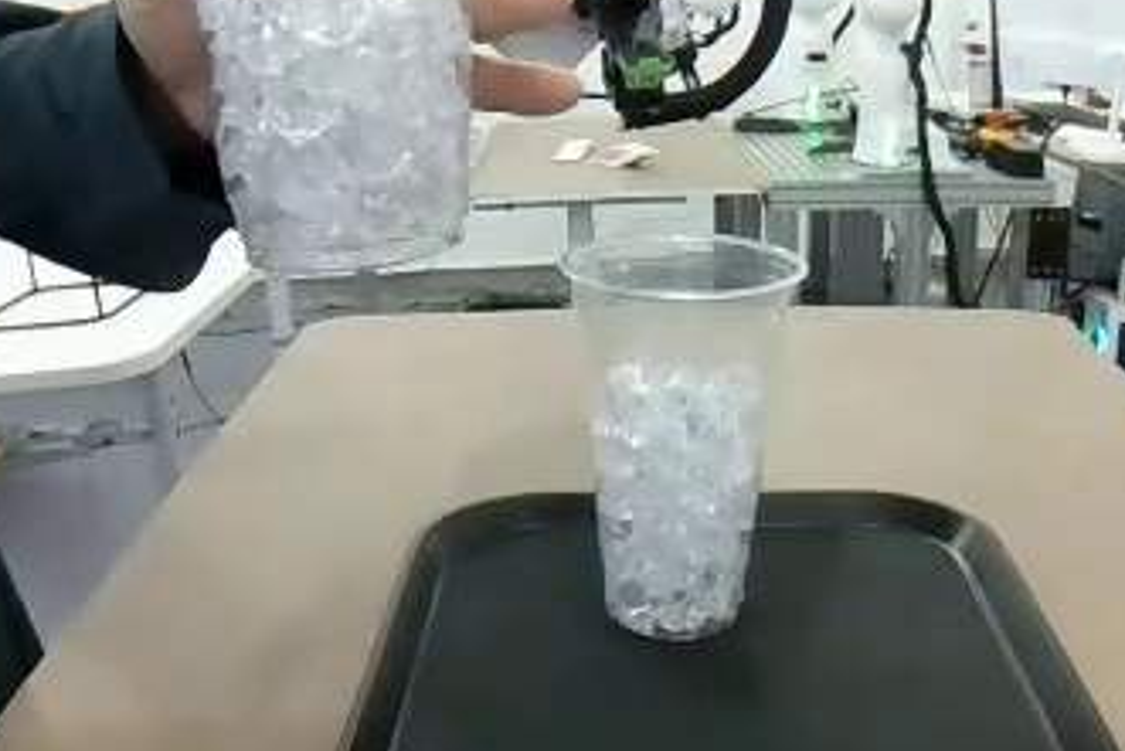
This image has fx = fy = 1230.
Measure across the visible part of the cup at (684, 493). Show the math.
Real span ~ 16.0 cm
Edges: (684, 239), (684, 640)
Span in the image = 640 - 239 = 401 px
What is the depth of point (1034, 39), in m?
2.25
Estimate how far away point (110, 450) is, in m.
3.08
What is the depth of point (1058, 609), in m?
0.49
